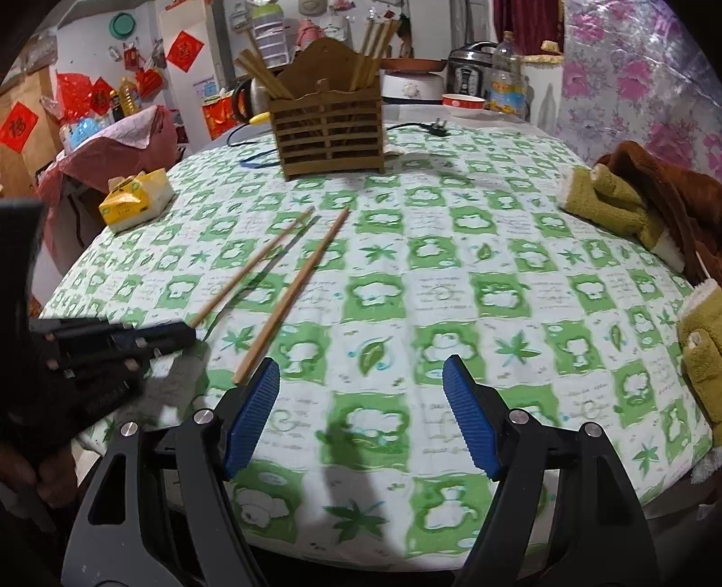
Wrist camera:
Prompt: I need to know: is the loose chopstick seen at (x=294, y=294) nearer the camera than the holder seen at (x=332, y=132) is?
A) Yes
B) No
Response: A

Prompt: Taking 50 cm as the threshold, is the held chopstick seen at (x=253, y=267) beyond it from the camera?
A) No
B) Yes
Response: A

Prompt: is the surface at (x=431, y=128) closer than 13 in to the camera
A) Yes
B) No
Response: B

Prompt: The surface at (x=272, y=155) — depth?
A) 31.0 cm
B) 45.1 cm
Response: B

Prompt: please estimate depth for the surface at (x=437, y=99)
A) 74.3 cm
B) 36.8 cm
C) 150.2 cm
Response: A

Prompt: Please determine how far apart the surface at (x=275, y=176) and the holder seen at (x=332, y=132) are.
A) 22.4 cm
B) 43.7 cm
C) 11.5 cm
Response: C

